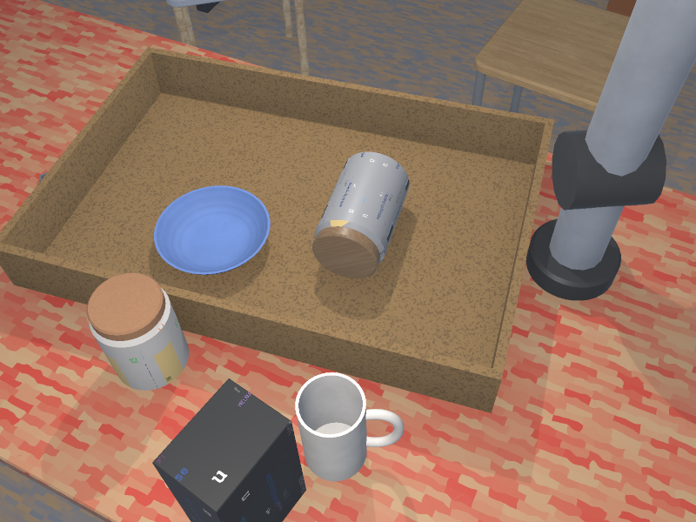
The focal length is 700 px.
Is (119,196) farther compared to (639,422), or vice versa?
(119,196)

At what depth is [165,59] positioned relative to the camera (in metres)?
1.035

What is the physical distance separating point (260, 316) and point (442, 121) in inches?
15.92

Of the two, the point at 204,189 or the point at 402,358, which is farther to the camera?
the point at 204,189

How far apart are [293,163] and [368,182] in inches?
7.23

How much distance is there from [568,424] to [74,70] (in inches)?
36.38

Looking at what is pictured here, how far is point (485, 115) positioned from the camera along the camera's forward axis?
93.4 centimetres

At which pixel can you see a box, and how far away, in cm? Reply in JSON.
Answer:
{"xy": [234, 461], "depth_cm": 55.3}

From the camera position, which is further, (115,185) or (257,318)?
(115,185)

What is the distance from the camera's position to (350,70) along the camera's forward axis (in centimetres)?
262.8

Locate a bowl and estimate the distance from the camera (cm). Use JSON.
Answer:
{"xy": [211, 230], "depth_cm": 90.8}

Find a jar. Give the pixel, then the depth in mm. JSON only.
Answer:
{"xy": [137, 331], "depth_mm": 687}

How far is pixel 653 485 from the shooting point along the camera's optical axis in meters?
0.696

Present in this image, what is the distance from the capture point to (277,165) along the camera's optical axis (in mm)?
983

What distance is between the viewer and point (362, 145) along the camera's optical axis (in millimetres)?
1003

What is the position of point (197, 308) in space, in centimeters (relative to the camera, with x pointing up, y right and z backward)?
(-5.2, -16.7, -76.9)

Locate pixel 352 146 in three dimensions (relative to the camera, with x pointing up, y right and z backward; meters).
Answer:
(0.165, 0.007, -1.002)

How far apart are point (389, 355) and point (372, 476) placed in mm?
124

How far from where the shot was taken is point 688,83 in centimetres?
252.7

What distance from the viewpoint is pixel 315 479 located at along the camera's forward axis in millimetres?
709
